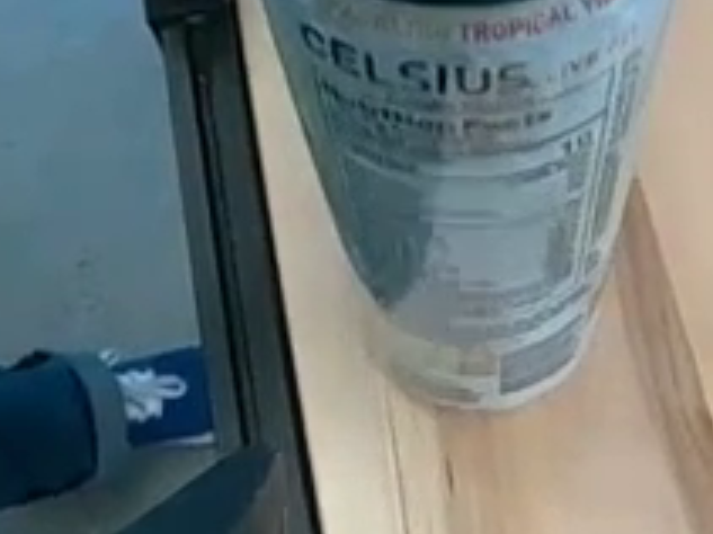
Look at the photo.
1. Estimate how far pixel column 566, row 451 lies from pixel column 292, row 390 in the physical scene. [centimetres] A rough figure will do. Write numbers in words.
seven centimetres
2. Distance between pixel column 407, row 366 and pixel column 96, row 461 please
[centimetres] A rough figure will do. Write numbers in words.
ninety-one centimetres
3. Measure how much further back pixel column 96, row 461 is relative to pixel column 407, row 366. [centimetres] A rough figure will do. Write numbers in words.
eighty-five centimetres
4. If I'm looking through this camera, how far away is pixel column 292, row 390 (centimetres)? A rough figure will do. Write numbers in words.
twenty-eight centimetres
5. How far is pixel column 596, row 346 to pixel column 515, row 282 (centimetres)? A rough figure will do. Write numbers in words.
nine centimetres
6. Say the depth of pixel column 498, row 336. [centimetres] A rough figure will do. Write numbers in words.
twenty-one centimetres
